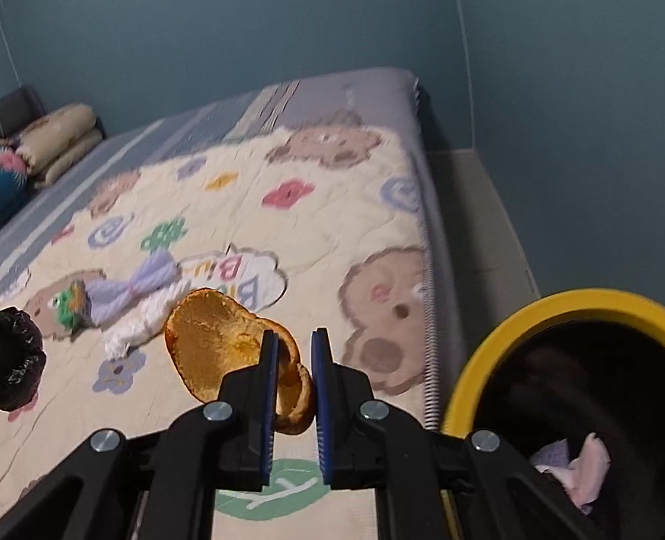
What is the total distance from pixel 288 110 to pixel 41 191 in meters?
1.335

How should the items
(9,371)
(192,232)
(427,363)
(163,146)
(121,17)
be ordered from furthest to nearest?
(121,17), (163,146), (192,232), (427,363), (9,371)

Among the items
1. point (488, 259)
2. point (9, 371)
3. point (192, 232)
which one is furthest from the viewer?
point (488, 259)

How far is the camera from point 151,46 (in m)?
1.473

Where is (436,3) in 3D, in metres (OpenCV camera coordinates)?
(0.493, -1.145, 1.239)

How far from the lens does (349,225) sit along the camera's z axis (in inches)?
18.86

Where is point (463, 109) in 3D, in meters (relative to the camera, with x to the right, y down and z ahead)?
(0.646, -0.752, 1.557)

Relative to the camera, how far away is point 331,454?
7.2 centimetres

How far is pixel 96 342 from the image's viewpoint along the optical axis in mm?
420

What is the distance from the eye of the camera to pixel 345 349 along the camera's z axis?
0.330m

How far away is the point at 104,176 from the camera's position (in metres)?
1.176

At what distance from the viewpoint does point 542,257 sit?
2.939ft

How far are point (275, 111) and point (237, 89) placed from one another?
2.114ft

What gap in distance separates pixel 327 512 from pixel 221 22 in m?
1.860

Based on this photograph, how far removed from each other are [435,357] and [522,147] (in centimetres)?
92.4

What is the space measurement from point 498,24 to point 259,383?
1224 mm

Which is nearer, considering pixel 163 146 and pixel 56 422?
pixel 56 422

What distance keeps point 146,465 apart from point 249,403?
1.20 inches

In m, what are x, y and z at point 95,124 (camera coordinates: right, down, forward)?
(-1.473, -0.905, 1.796)

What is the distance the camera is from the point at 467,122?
1.598 meters

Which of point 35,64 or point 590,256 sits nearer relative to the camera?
point 590,256

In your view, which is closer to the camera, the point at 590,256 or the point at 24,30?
the point at 590,256

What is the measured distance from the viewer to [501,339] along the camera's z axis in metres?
0.268
